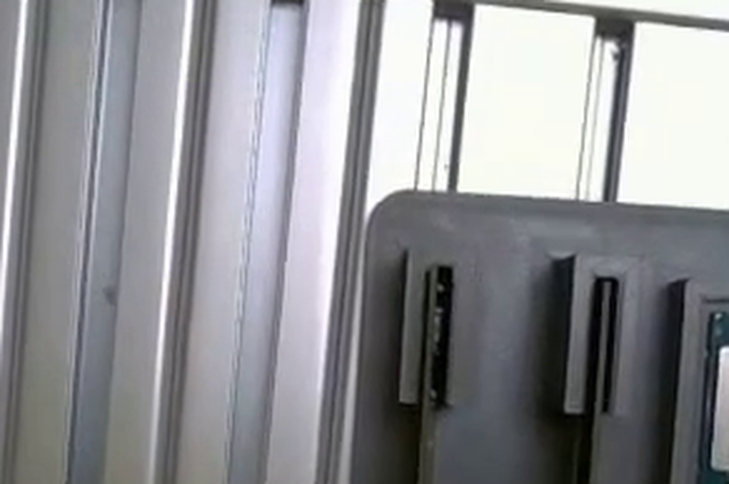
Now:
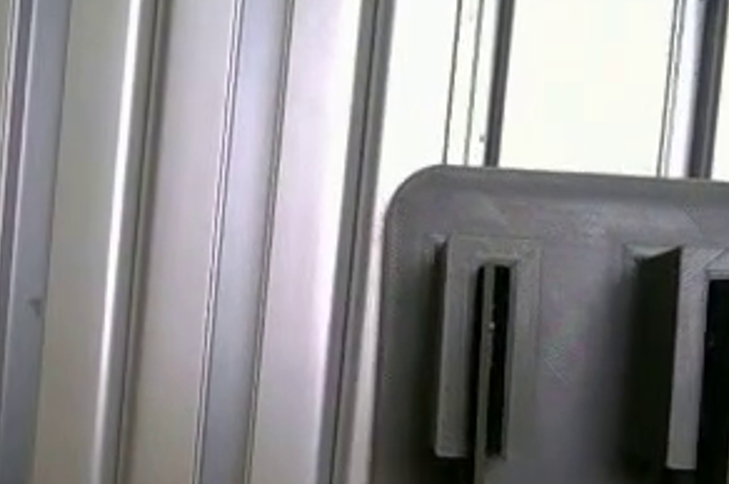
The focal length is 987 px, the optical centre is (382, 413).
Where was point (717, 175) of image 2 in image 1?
[619, 197]
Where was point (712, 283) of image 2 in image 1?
[598, 280]
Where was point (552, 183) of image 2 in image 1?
[490, 203]
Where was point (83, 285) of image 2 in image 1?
[146, 280]
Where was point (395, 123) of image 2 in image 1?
[377, 158]
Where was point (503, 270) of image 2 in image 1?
[446, 270]
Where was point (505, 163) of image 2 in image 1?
[459, 188]
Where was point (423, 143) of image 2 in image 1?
[398, 173]
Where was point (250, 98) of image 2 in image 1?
[269, 139]
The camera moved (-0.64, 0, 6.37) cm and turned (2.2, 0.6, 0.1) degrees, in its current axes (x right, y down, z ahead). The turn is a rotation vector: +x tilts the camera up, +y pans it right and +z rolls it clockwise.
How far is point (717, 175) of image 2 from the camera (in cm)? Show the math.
Same point in image 1: (619, 197)
Lens distortion: small
With the camera's turn undone = (619, 197) rotated by (-2.2, -0.6, -0.1) degrees = (606, 236)
Shift in x = 606 - 717 = -111 px
Pixels from centre = 606 - 382 = 224 px
Depth = (focal length · move right - pixels from centre · move ahead) / shift = (987 · (-0.64) - 224 · 6.37) / (-111) = (-631.68 - 1426.88) / (-111) = -2058.56 / (-111) = 18.5 cm
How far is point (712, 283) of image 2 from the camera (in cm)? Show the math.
Same point in image 1: (598, 280)
Lens distortion: small
With the camera's turn undone = (598, 280) rotated by (-2.2, -0.6, -0.1) degrees = (586, 318)
Shift in x = 586 - 712 = -126 px
Pixels from centre = 586 - 382 = 204 px
Depth = (focal length · move right - pixels from centre · move ahead) / shift = (987 · (-0.64) - 204 · 6.37) / (-126) = (-631.68 - 1299.48) / (-126) = -1931.16 / (-126) = 15.3 cm
